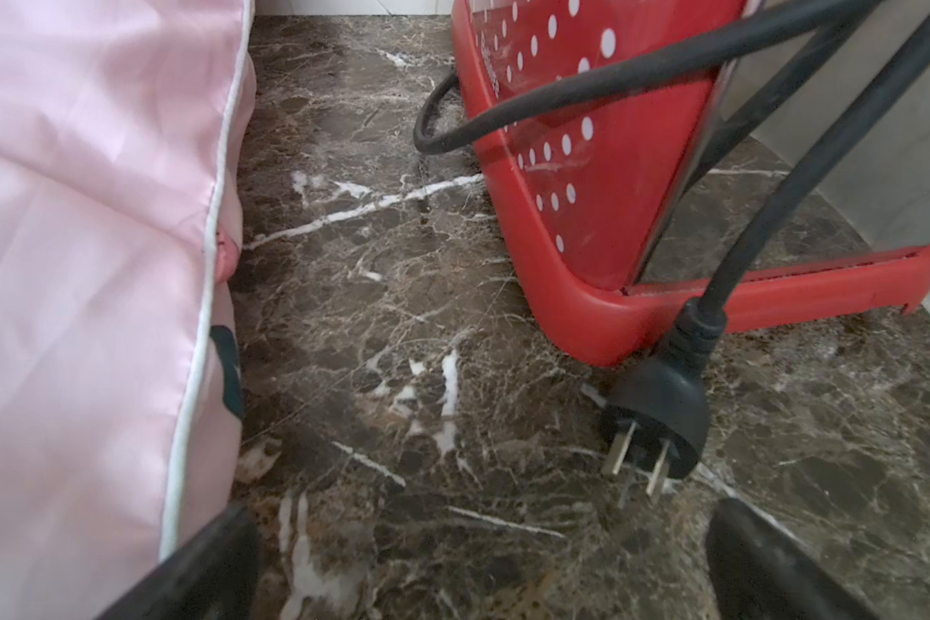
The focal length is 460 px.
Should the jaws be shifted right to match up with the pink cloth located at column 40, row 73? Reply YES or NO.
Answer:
NO
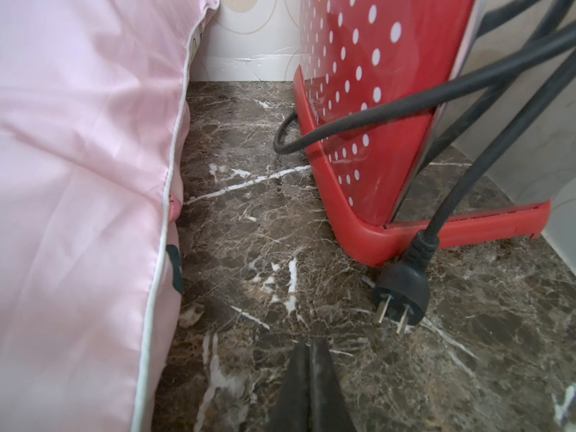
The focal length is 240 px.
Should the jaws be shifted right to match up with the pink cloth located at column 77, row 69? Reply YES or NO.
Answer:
NO
